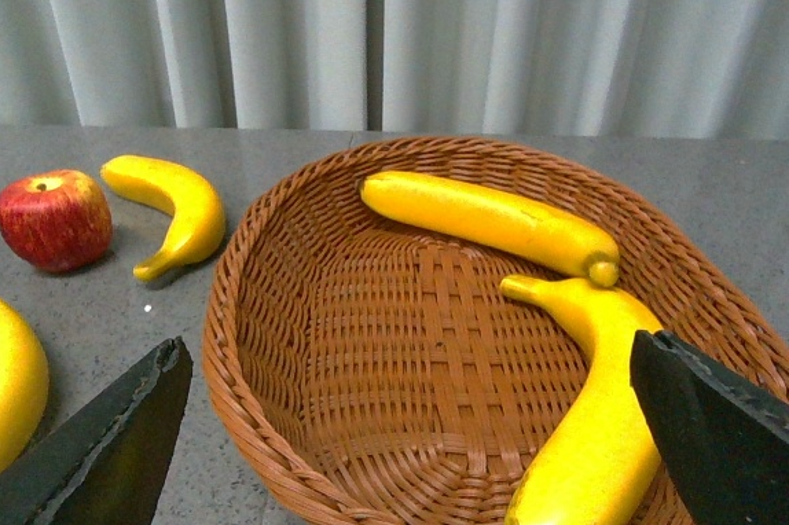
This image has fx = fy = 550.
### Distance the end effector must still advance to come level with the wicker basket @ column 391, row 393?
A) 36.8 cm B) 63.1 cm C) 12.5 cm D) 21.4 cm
C

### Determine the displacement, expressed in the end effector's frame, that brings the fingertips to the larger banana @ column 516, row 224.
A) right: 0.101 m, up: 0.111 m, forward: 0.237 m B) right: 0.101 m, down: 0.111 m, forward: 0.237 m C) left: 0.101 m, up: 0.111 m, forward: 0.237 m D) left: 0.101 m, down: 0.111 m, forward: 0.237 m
B

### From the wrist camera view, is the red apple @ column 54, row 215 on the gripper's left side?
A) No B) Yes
B

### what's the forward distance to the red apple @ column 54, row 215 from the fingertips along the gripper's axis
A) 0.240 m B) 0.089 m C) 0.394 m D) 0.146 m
A

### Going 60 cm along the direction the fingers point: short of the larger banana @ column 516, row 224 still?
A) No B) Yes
A

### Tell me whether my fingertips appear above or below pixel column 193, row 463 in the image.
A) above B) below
A

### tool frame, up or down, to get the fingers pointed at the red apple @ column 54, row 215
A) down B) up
A

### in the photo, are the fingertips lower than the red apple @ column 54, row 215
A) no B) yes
B

